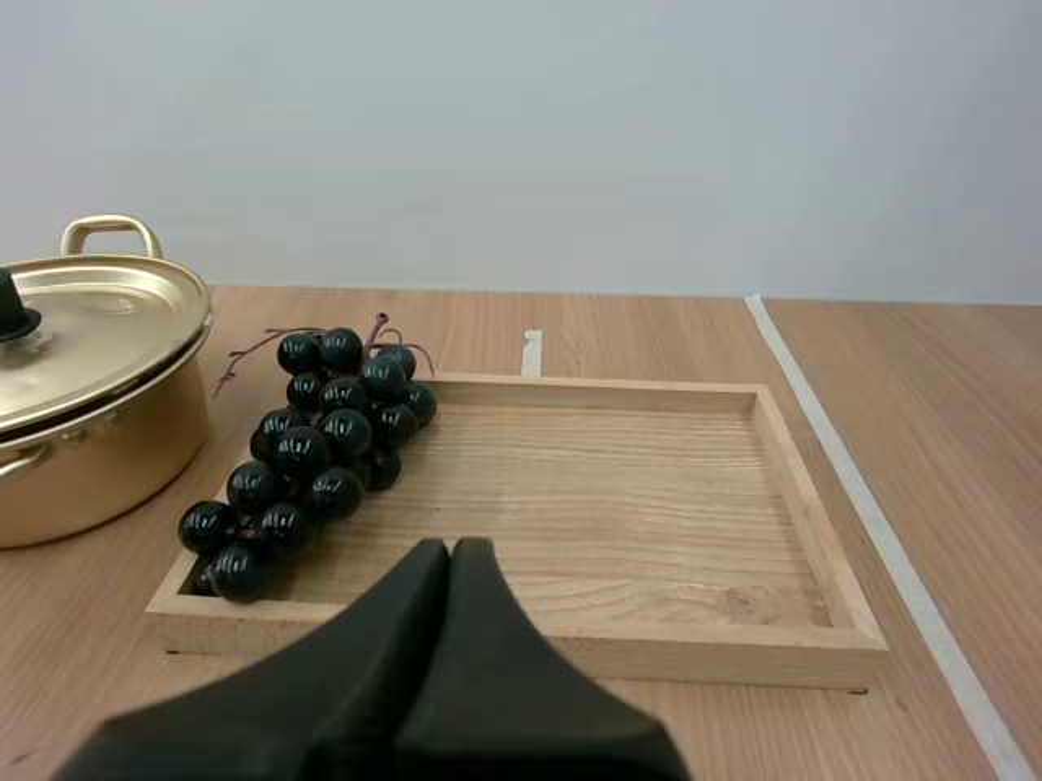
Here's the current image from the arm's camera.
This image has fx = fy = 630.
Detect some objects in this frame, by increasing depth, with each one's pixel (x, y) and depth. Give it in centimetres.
1. gold metal pot: [103, 405], 24.8 cm
2. black grape bunch: [354, 402], 27.0 cm
3. wooden tray: [652, 531], 27.5 cm

